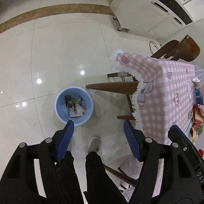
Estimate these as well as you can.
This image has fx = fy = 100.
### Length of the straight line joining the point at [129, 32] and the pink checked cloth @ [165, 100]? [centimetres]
127.6 centimetres

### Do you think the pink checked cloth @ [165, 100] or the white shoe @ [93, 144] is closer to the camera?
the pink checked cloth

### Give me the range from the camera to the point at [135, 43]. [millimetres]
1074 millimetres

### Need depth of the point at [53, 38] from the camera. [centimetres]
73.3 centimetres

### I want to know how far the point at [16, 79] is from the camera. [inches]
24.5 inches

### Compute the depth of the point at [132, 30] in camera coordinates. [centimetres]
100.7 centimetres

